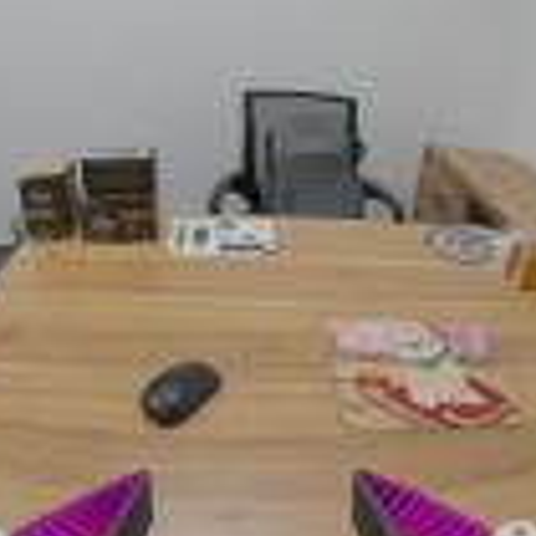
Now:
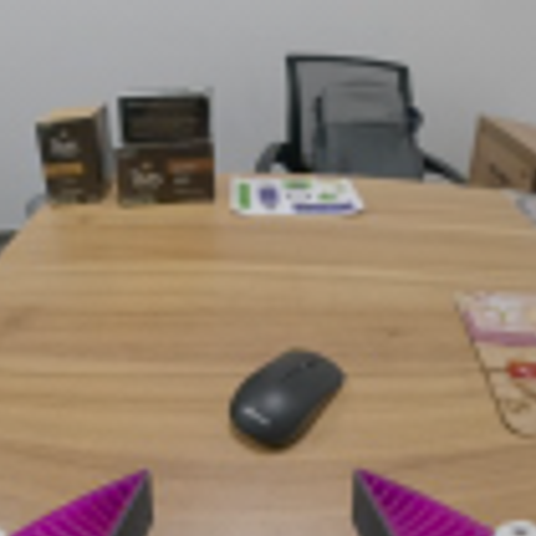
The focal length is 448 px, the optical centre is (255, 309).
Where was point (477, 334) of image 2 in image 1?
[338, 352]
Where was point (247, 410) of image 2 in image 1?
[150, 400]
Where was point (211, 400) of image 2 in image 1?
[132, 394]
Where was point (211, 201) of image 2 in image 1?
[154, 241]
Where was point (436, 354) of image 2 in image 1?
[299, 367]
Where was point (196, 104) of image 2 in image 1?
[141, 166]
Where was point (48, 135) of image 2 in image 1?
[27, 187]
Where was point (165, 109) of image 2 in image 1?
[118, 169]
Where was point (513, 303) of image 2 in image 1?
[380, 328]
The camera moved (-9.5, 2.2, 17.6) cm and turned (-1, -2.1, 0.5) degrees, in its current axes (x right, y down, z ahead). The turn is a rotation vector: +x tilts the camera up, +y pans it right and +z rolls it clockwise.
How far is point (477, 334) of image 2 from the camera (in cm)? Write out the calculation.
Same point in image 1: (338, 352)
Lens distortion: too large to triangulate
Estimated depth ≈ 42.9 cm
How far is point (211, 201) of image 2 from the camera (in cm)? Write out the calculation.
Same point in image 1: (154, 241)
Lens distortion: small
With the camera's turn undone = (154, 241) rotated by (1, 2.1, -0.5) degrees = (170, 234)
Shift in x = 170 - 211 = -41 px
Pixels from centre = 170 - 255 = -85 px
Depth = (focal length × move right - pixels from centre × move ahead) / shift = (448 × (-9.5) - (-85) × 17.6) / (-41) = (-4256 - (-1496)) / (-41) = -2760 / (-41) = 67.3 cm
